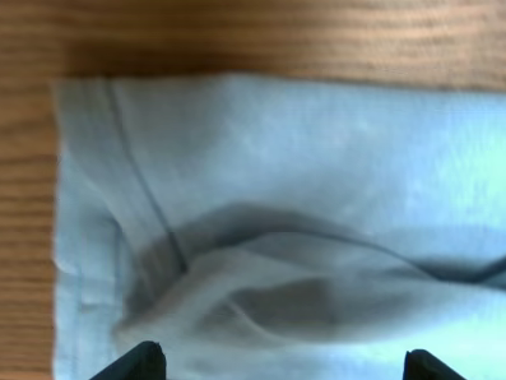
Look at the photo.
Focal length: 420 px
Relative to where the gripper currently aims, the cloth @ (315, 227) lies 11 mm right and 2 mm up.
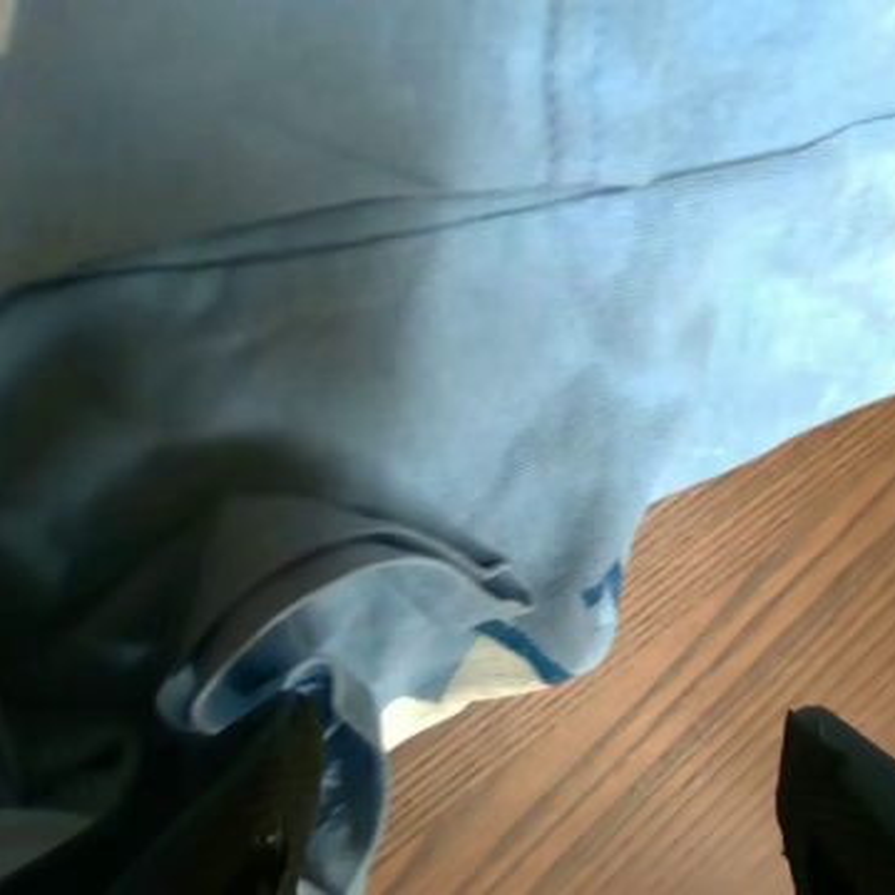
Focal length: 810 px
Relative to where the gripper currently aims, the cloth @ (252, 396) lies 49 mm left and 22 mm up.
